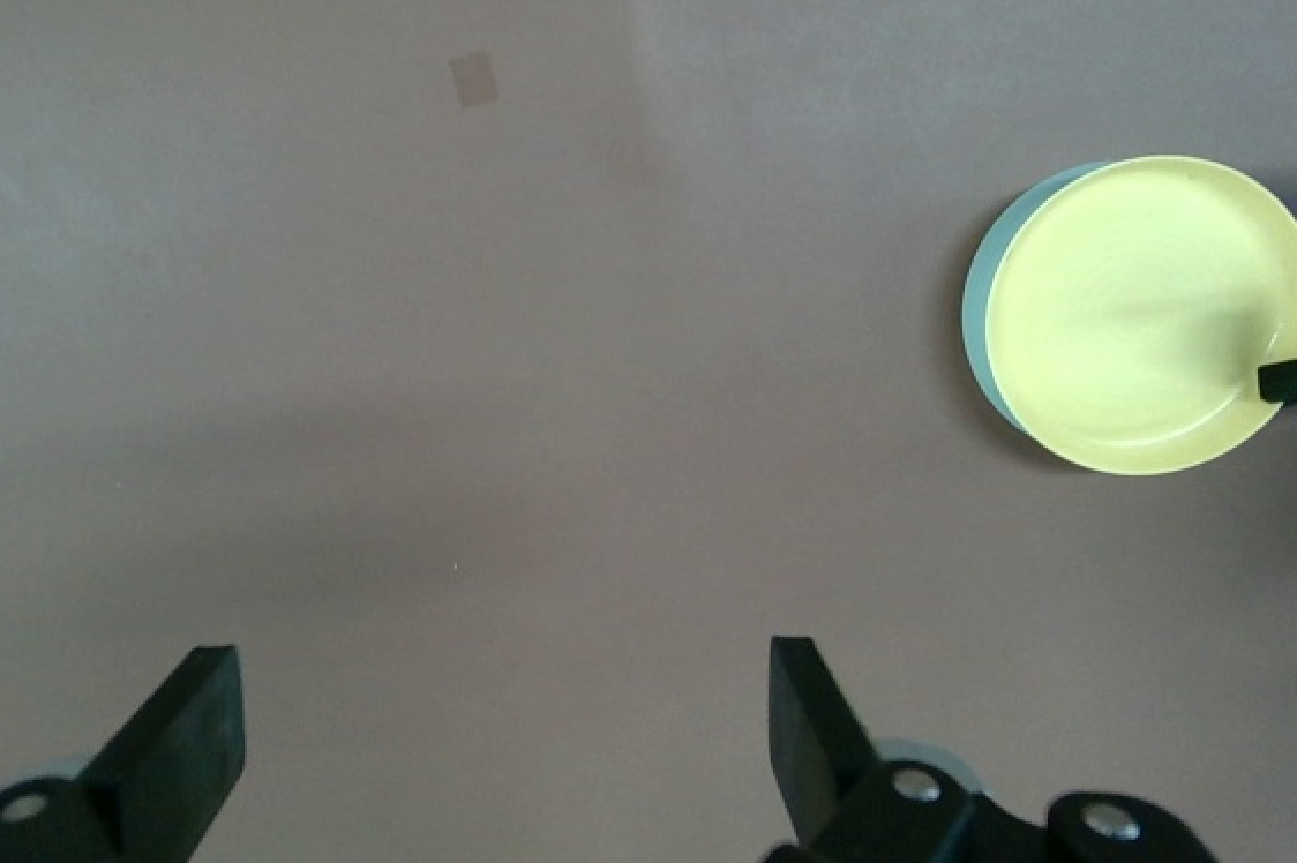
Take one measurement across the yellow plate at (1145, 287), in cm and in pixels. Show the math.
Actual size ≈ 18.7 cm
Edge pixels: (1142, 160), (1142, 474)
Size in pixels = 474 - 160 = 314 px
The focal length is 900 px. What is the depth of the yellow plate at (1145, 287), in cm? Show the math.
Distance from the camera = focal length * actual size / size in pixels = 900 * 18.7 / 314 = 53.6 cm
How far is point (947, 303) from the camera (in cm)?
54.9
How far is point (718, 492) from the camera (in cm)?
56.4
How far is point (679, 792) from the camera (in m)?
0.587
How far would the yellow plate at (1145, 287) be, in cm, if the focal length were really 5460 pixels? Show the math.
Distance from the camera = focal length * actual size / size in pixels = 5460 * 18.7 / 314 = 325.2 cm
